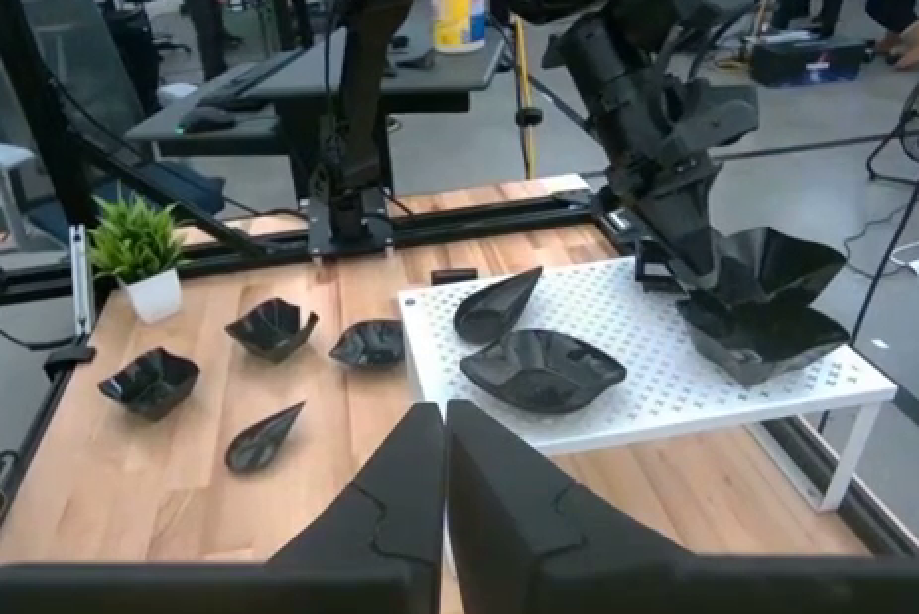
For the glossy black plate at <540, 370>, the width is 8.7 cm.
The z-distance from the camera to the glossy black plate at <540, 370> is 44.4 cm.
